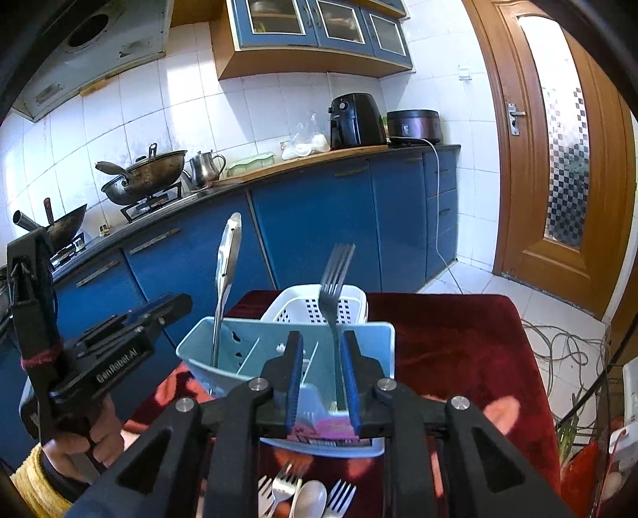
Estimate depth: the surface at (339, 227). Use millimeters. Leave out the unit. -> 841
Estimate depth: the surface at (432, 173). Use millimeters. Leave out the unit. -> 1064
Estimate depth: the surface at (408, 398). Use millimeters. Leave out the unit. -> 70
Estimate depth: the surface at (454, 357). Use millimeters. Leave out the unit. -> 287
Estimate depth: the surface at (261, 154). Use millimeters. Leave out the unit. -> 997
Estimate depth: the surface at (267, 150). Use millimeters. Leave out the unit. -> 1078
